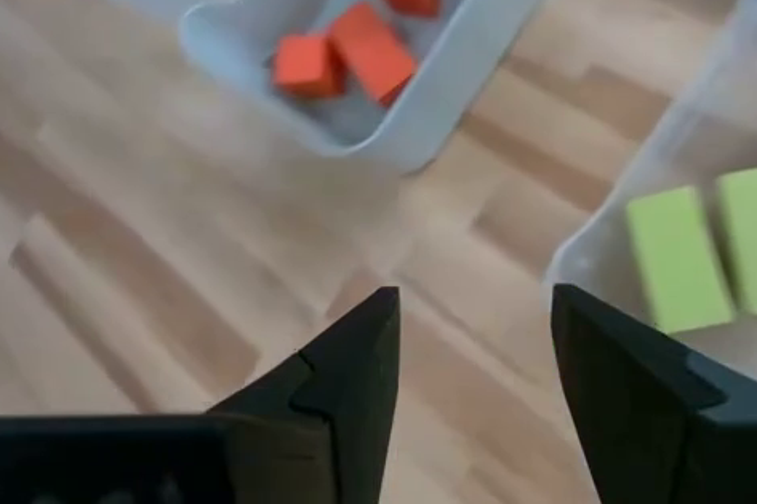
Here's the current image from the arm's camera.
Q: To pick up the lime green block at [674, 248], how wide is it across, in inches? Just the number.
A: 1.2
Q: How big is the lime green block at [674, 248] along its longest side, in inches? Just the number.
A: 2.4
Q: So how far away from us is the lime green block at [674, 248] in this picture, in inches? Just the number.
A: 8.9
